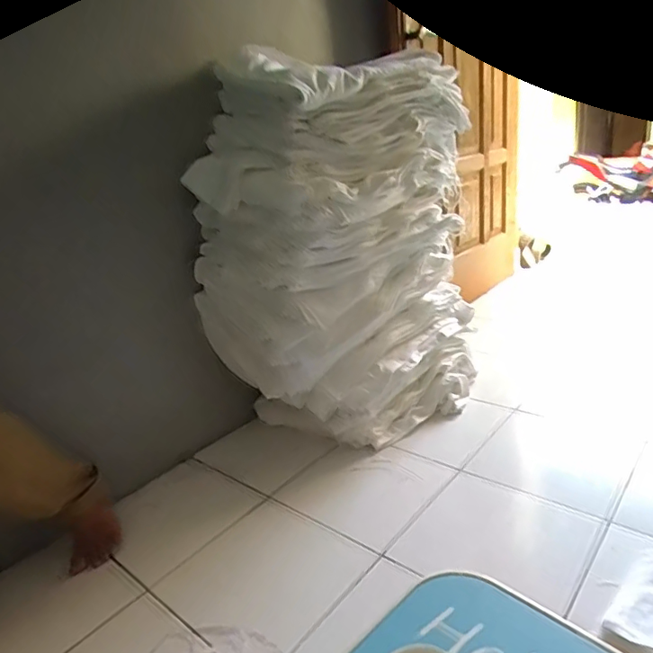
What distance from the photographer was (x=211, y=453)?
1338mm

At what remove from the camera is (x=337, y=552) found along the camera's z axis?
0.97 m

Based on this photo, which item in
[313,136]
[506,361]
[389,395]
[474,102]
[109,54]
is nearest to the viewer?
[109,54]

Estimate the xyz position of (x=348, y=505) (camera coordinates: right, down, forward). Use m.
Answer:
(0.047, 0.382, 1.107)

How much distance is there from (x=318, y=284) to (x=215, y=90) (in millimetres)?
512

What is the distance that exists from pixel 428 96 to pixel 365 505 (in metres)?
0.95

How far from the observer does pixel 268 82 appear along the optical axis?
41.27 inches

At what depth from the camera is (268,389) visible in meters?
1.21

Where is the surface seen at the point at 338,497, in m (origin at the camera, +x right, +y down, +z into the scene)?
(0.027, 0.374, 1.130)

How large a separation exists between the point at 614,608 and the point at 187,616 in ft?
2.26

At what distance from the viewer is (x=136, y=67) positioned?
2.808ft

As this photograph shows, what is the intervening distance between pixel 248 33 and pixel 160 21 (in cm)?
32.0

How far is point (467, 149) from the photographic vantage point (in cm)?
197.6

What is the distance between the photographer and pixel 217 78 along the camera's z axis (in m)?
1.15

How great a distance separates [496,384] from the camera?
2289 mm

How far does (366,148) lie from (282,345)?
467 millimetres

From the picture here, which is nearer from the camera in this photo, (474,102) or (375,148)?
(375,148)

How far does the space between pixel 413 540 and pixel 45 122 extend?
35.69 inches

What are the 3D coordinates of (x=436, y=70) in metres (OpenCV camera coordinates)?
(0.283, -0.658, 1.330)

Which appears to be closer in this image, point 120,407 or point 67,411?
point 67,411

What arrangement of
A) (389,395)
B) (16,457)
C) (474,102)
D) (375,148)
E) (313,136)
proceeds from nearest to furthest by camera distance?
(16,457) < (313,136) < (375,148) < (389,395) < (474,102)

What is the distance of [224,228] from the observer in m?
1.17
